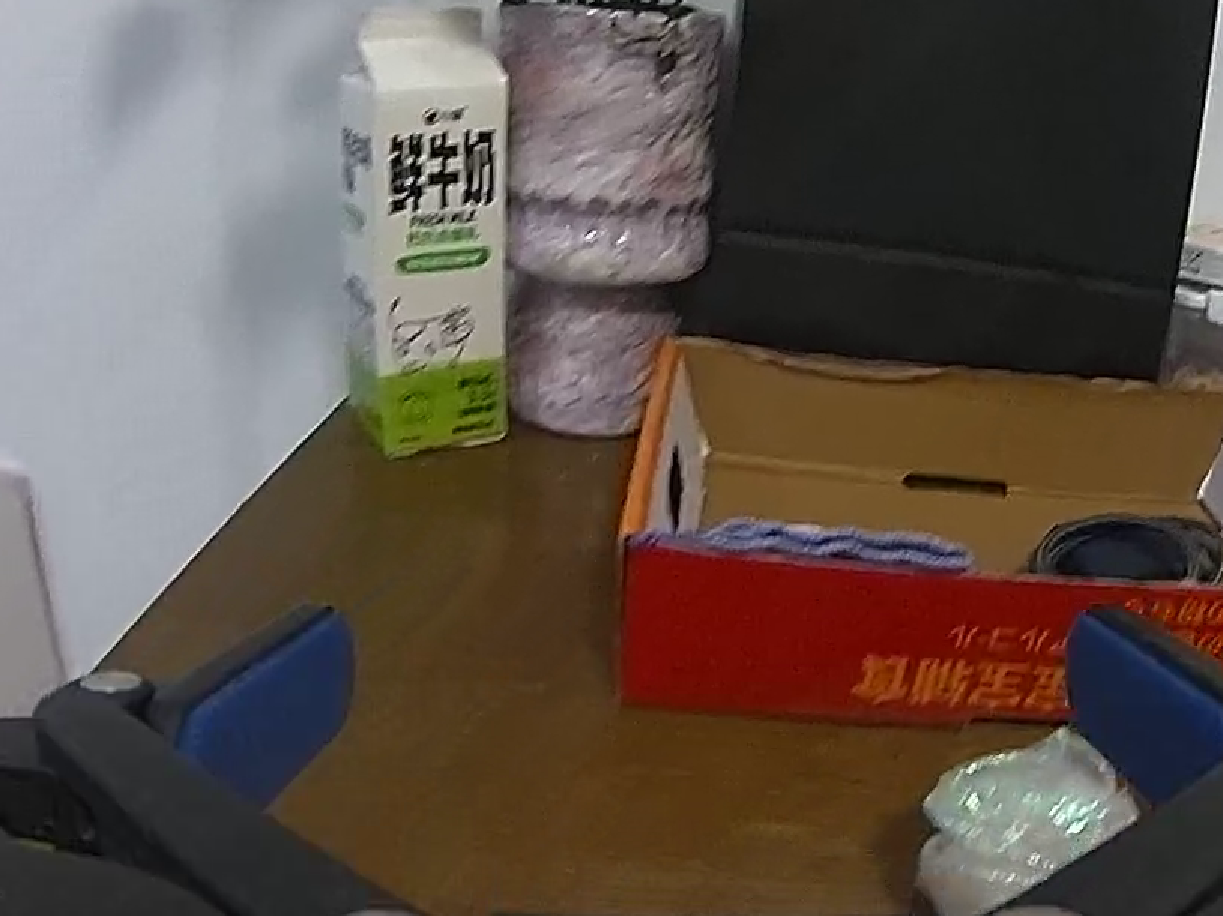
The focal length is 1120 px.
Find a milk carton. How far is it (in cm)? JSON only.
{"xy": [425, 239], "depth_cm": 56.3}
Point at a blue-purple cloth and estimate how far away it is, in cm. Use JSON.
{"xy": [839, 547], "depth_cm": 38.6}
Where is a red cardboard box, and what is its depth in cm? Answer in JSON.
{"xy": [1019, 652], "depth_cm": 38.7}
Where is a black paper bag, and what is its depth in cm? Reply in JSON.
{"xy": [959, 134], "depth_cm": 57.8}
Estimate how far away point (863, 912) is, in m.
0.310
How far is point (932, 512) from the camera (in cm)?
58.2
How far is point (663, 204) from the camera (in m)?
0.599
